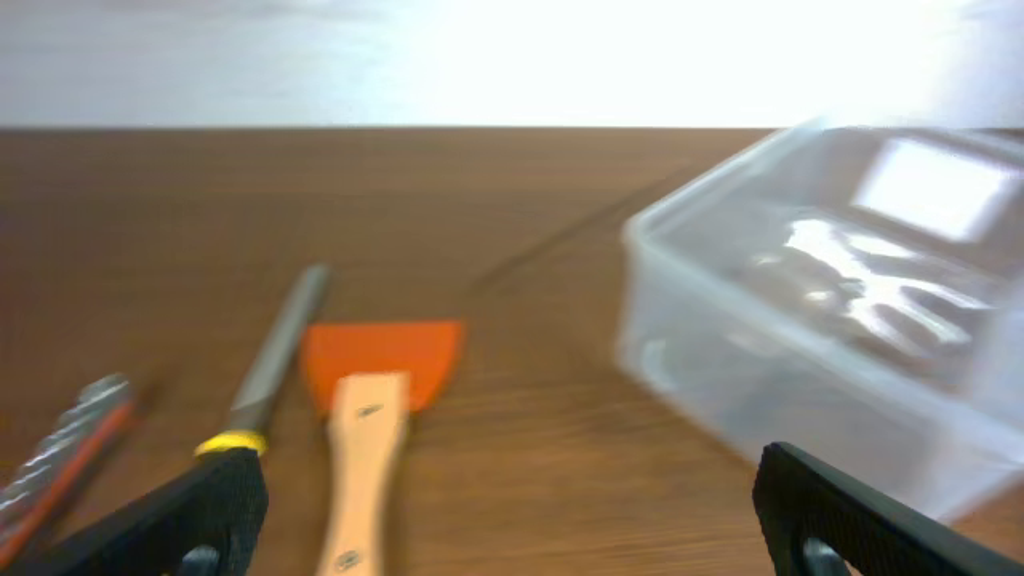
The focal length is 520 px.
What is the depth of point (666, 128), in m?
0.63
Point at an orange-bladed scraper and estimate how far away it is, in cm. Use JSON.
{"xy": [378, 365], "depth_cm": 30.4}
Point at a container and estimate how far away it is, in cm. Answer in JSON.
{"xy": [823, 320], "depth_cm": 37.0}
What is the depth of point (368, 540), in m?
0.22
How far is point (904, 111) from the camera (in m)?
0.64
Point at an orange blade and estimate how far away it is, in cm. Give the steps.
Location: (404, 346)
Edge pixels: (306, 370), (452, 365)
Apparent size = sqrt((452 - 306)**2 + (370 - 365)**2) = 146 px
True size ~ 8.4 cm
Depth = focal length * true size / apparent size = 520 * 8.4 / 146 = 29.9 cm
